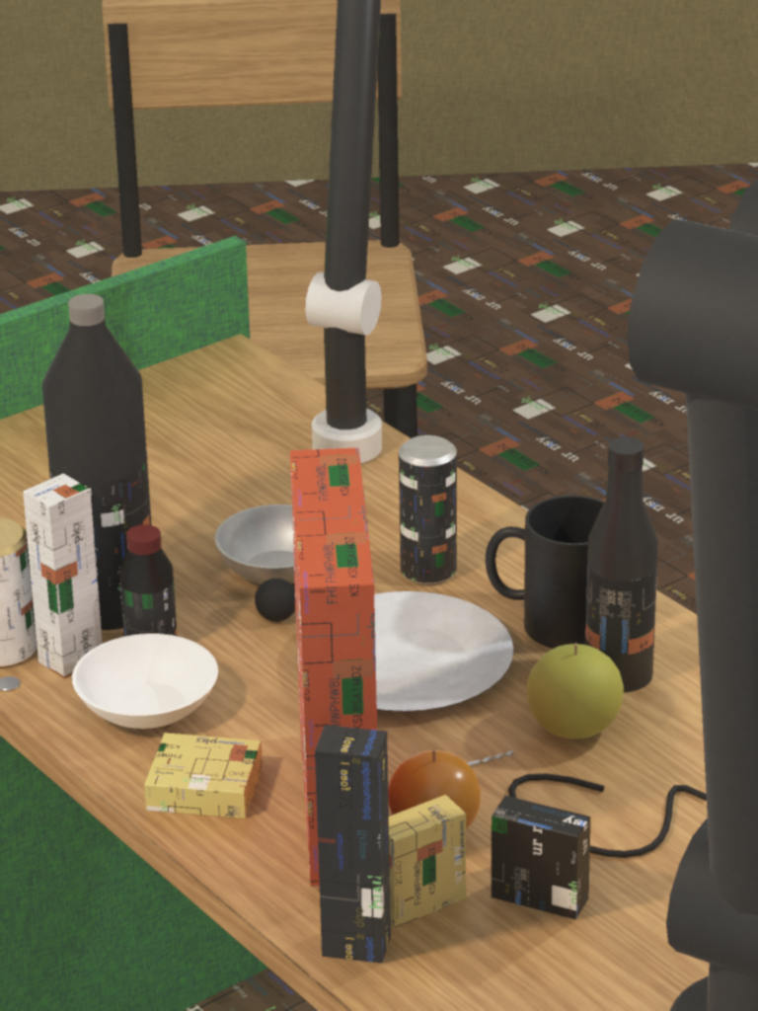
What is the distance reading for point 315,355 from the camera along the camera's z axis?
3983 mm

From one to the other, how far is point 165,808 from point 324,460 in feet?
1.05

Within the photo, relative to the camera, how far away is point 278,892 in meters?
2.30

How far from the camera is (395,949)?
2236 mm

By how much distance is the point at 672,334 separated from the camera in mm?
1692

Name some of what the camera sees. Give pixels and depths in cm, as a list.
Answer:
- box (353,842): 216.6 cm
- bottle (147,584): 254.4 cm

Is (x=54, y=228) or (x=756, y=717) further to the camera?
(x=54, y=228)

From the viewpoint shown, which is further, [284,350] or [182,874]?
[284,350]

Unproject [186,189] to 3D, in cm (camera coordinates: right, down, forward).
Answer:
(-37.1, -60.9, 557.4)

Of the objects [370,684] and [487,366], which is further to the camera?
[487,366]

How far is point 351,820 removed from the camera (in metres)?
2.16

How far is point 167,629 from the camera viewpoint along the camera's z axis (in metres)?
2.58

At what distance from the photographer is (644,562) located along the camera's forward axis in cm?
246.8

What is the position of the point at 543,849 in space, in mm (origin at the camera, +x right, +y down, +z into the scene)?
(127, 266, 2241)

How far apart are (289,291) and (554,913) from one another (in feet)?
6.58

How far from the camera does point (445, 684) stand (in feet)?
8.33

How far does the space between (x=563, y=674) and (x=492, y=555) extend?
0.664ft

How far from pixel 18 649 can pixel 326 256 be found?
51.0 centimetres
